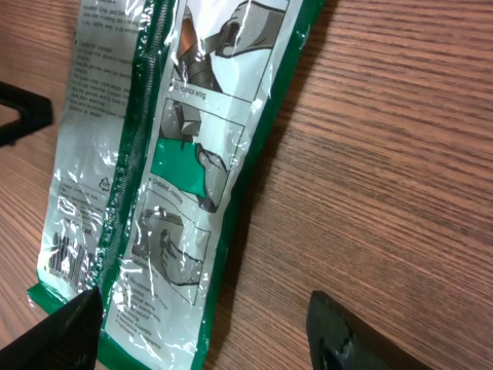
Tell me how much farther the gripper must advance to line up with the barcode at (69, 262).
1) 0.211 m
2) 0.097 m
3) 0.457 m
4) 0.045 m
2
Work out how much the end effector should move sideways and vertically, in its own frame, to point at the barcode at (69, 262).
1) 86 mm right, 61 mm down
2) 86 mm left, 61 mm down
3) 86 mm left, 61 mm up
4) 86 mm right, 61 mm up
2
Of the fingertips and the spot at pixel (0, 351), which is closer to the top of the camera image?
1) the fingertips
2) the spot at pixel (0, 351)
1
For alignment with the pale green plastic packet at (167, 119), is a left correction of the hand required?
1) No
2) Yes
2
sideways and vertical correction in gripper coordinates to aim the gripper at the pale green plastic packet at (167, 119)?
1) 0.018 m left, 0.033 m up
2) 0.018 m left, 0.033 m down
1
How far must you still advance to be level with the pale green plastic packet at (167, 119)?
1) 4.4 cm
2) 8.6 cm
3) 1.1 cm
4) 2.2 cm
2
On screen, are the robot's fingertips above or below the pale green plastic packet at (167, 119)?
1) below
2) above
1
